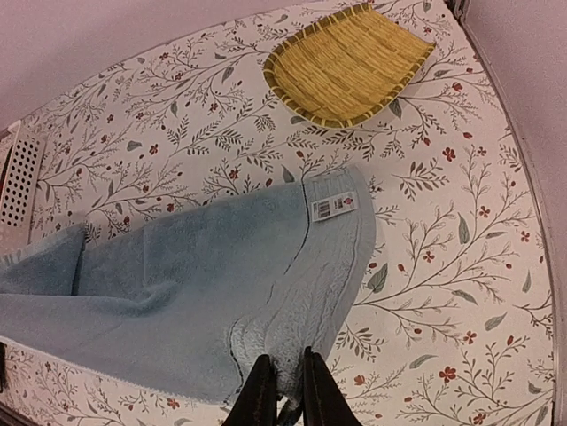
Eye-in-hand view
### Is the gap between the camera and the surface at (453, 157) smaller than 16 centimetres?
no

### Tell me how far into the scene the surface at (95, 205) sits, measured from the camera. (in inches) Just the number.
16.2

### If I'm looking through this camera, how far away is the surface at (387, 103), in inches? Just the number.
12.2

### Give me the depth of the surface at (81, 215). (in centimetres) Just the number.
41.5

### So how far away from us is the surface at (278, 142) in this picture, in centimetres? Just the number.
36.7

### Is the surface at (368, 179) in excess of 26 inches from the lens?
no

